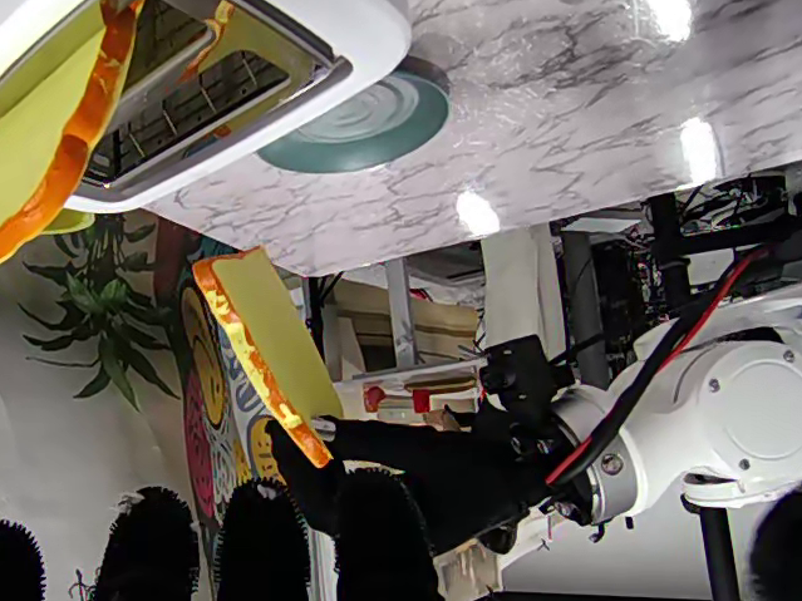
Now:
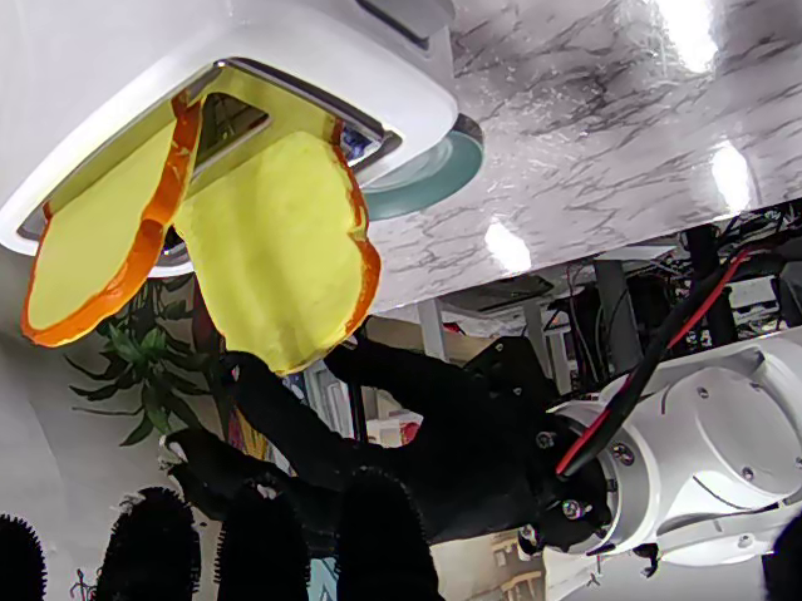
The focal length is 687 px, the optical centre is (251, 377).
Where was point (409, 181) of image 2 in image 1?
[374, 132]
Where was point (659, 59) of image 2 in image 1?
[631, 12]
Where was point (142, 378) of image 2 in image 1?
[100, 329]
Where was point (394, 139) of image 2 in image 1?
[345, 67]
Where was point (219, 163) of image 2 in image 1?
[158, 84]
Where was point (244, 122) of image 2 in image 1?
[183, 37]
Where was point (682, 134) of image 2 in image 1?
[650, 96]
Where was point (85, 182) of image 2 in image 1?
[13, 98]
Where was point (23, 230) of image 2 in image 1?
out of view
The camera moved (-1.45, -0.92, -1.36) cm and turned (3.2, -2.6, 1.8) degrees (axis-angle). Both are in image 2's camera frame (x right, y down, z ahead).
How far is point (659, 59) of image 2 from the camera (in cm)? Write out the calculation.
Same point in image 1: (631, 12)
Lens distortion: small
Without the rotation = (631, 12) rotated by (-3.2, 2.6, -1.8) degrees = (650, 39)
Disparity in y = 39 - 59 = -20 px
Pixels from centre = 39 - 377 = -338 px
Depth = (focal length · move down - pixels from centre · move ahead) / disparity = (687 · (-0.92) - (-338) · (-1.36)) / (-20) = (-632.04 - 459.68) / (-20) = -1091.72 / (-20) = 54.6 cm
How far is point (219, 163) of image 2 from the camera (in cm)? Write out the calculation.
Same point in image 1: (158, 84)
Lens distortion: small
Without the rotation = (158, 84) rotated by (-3.2, 2.6, -1.8) degrees = (183, 132)
Disparity in x = 183 - 219 = -36 px
Pixels from centre = 183 - 251 = -68 px
Depth = (focal length · move right - pixels from centre · move ahead) / disparity = (687 · (-1.45) - (-68) · (-1.36)) / (-36) = (-996.15 - 92.48) / (-36) = -1088.63 / (-36) = 30.2 cm
